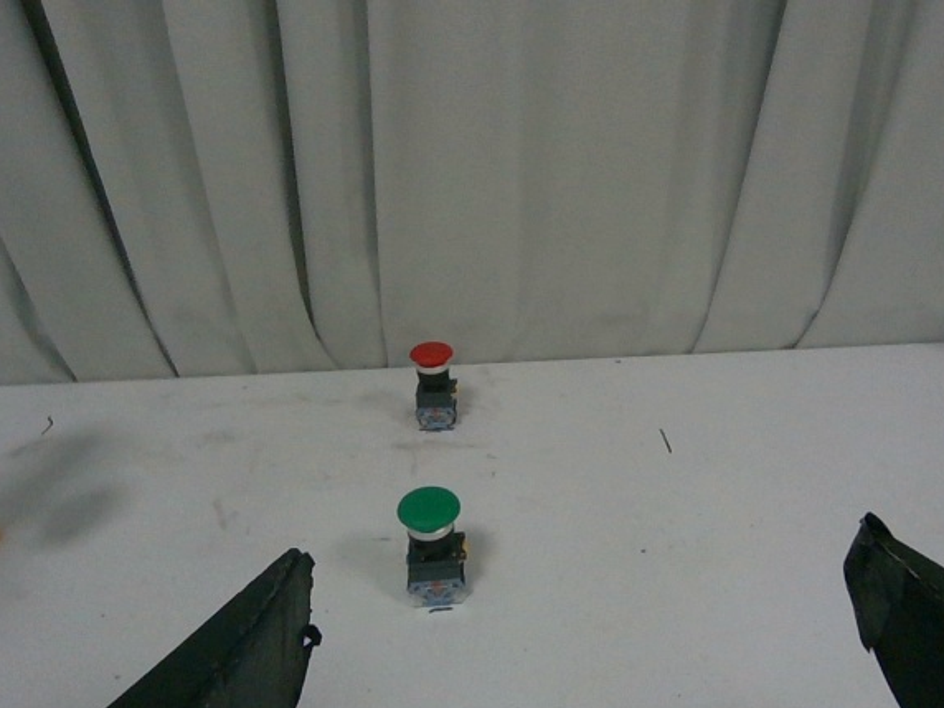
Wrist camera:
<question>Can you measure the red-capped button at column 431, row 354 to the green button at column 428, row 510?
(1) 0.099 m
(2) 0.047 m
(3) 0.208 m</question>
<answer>3</answer>
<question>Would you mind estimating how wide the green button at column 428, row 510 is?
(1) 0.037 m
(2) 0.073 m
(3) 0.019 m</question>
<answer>1</answer>
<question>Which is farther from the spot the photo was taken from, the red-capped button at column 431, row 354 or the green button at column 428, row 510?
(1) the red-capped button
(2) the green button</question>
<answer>1</answer>
